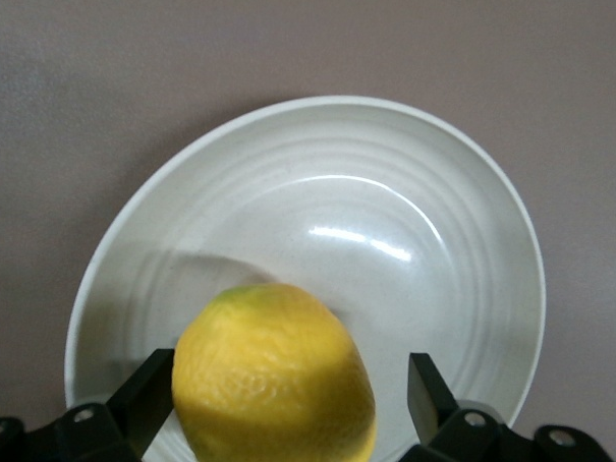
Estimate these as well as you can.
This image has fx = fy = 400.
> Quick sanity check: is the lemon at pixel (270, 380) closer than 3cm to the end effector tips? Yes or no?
No
